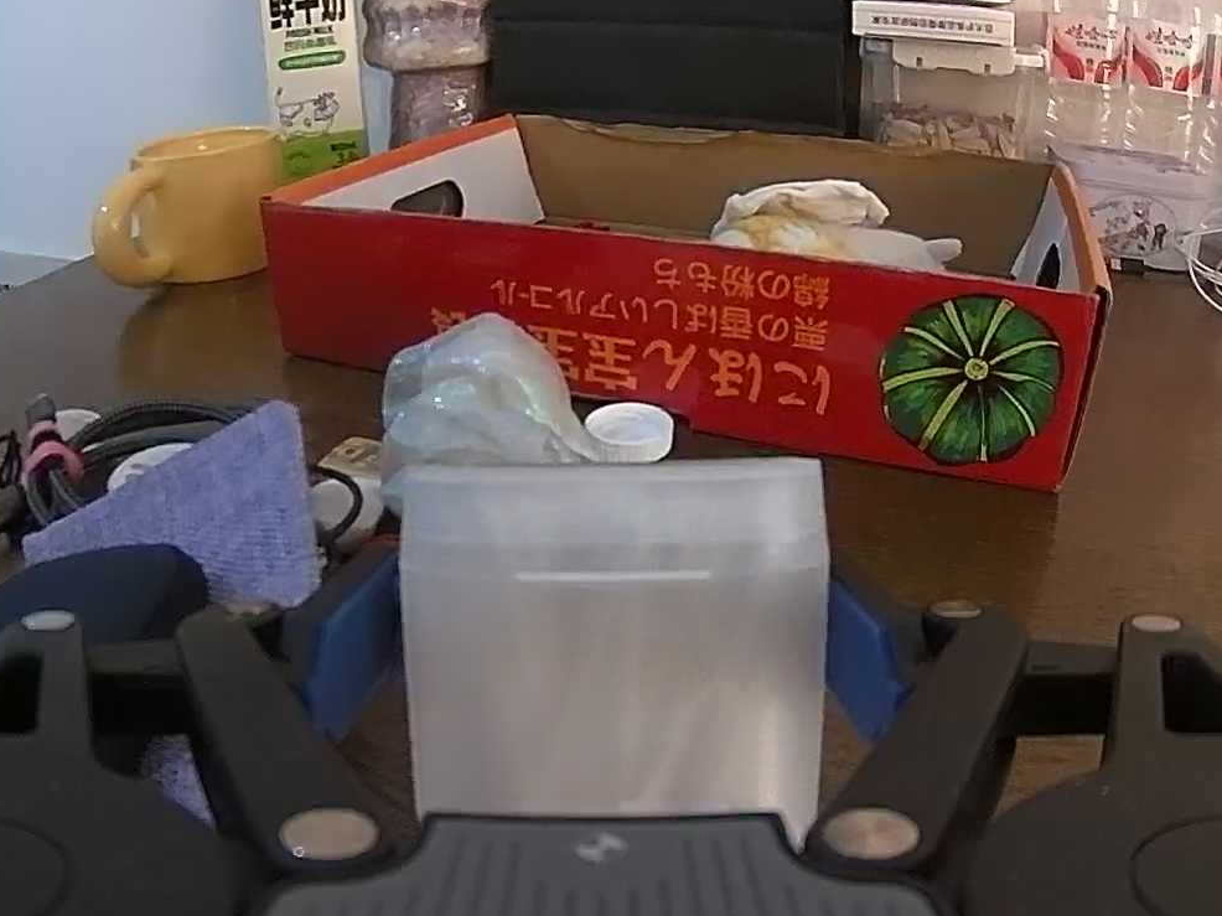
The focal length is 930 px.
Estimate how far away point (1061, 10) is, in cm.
56.4
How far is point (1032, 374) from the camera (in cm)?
26.8
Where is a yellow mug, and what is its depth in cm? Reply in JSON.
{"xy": [197, 187], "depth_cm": 48.2}
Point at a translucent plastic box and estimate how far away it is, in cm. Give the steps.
Position in the image: (616, 635)
Endpoints: (405, 650), (823, 650)
Apparent span = 823 - 405 = 418 px
Actual span ≈ 5.5 cm
Distance from the camera = focal length * actual span / apparent span = 930 * 5.5 / 418 = 12.2 cm
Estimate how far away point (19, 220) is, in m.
1.131
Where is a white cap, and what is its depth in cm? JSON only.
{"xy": [637, 434], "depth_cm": 31.3}
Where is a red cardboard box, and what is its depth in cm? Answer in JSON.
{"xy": [403, 265], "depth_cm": 35.0}
